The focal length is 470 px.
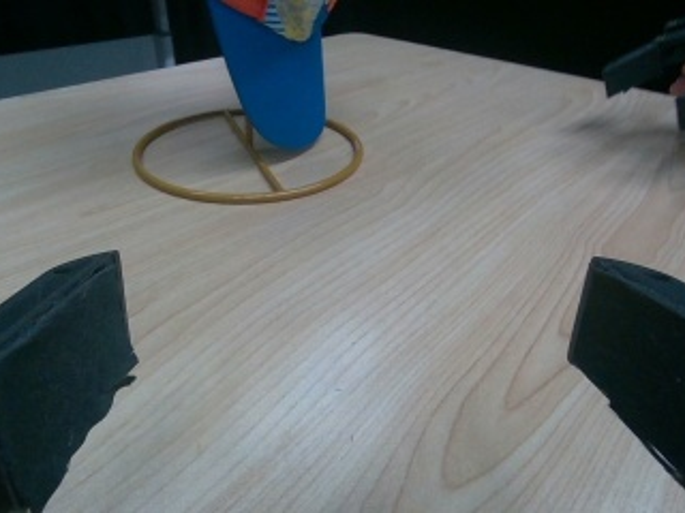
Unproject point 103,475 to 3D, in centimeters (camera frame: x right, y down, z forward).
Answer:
(-7.1, 6.5, 13.2)

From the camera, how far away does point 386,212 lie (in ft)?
0.89

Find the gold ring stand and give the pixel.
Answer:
(249,161)

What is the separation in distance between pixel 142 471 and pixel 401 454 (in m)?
0.08

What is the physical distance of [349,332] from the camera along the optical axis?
189 millimetres

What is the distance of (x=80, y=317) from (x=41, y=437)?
0.059 ft

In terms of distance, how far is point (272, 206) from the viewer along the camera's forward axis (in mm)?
269

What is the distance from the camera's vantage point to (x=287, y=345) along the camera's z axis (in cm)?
18.1

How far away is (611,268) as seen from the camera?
0.282ft

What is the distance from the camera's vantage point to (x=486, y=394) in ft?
0.55

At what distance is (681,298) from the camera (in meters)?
0.08

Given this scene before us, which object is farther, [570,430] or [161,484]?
[570,430]

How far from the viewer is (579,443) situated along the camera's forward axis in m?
0.15

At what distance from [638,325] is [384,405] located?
0.10m

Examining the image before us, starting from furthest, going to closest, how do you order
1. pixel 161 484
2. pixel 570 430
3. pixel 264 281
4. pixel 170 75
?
pixel 170 75, pixel 264 281, pixel 570 430, pixel 161 484

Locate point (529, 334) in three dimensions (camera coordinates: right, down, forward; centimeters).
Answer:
(7.6, 3.2, 19.6)

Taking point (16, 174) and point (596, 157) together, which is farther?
point (596, 157)

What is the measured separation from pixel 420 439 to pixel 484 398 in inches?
1.20
